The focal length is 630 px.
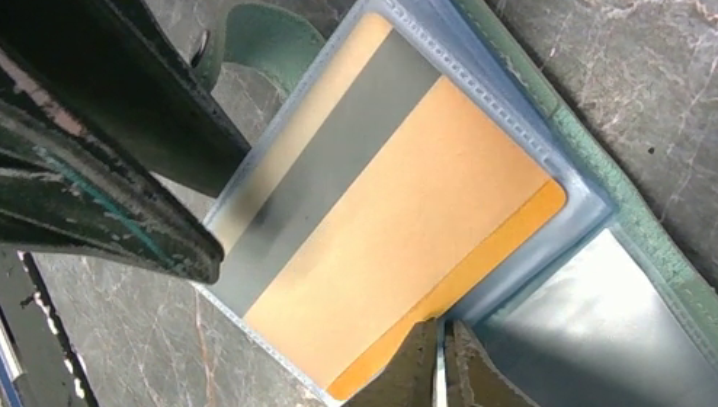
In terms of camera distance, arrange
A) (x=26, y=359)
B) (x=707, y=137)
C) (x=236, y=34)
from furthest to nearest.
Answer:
1. (x=26, y=359)
2. (x=236, y=34)
3. (x=707, y=137)

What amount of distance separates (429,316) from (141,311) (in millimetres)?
145

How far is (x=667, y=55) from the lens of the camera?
0.117 meters

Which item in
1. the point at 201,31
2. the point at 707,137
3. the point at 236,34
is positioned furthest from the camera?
the point at 201,31

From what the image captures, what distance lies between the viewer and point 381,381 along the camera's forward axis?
0.333 feet

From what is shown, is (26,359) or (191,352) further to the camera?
(26,359)

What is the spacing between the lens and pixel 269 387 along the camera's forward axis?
0.658ft

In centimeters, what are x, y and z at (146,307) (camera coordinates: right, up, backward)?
(-7.9, -4.0, -24.7)

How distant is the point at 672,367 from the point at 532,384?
1.21 inches

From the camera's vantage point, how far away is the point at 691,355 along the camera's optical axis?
11.1 cm

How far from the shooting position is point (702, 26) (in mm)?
113

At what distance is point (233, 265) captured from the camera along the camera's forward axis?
16.9 cm

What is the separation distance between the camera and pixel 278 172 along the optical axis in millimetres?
154

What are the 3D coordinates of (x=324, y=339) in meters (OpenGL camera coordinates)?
(-0.008, -0.035, -0.161)

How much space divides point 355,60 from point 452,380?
2.82 inches

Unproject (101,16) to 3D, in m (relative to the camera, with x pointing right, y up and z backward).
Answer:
(-0.051, 0.037, -0.140)

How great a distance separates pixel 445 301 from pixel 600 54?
0.205ft

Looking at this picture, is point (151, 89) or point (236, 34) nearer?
point (151, 89)

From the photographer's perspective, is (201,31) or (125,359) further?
(125,359)

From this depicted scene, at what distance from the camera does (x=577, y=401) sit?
0.126m

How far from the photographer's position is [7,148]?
132mm

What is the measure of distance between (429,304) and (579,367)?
0.120ft
